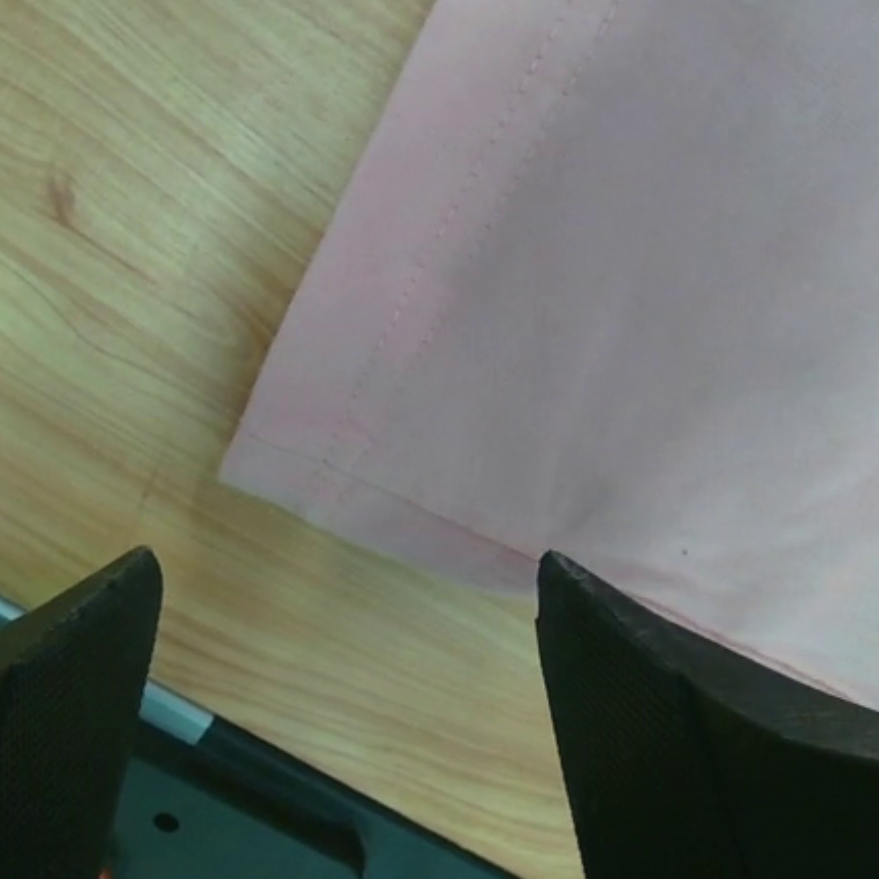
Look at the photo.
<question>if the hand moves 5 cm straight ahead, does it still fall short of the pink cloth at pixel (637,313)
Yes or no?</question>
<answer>no</answer>
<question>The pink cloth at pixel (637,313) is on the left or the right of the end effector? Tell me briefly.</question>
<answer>right</answer>
